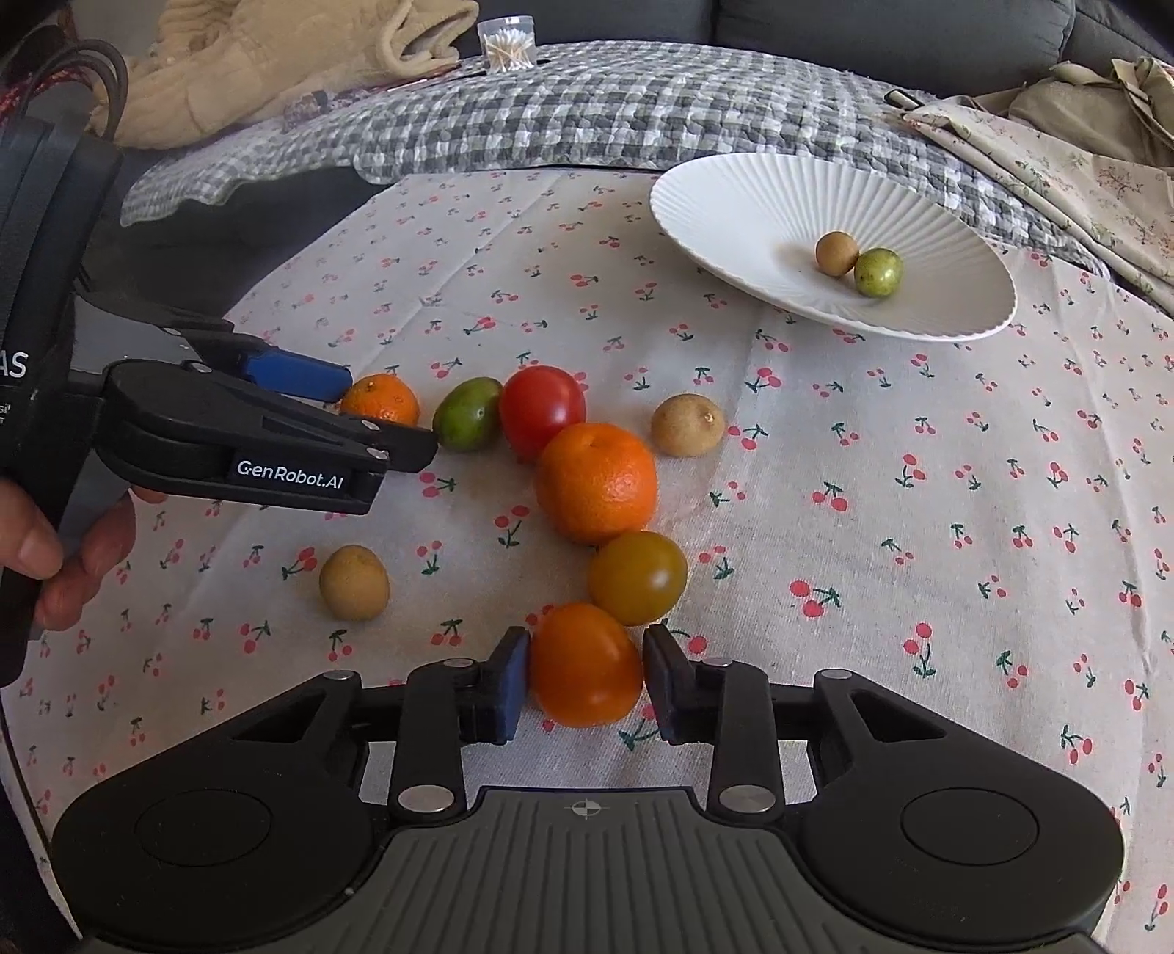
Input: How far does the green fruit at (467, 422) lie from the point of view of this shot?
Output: 22.2 centimeters
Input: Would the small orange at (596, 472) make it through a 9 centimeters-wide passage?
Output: yep
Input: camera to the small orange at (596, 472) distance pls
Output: 17.6 centimeters
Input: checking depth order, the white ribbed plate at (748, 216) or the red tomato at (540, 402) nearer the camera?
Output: the red tomato
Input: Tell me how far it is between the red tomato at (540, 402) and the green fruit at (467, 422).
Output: 3.6 centimeters
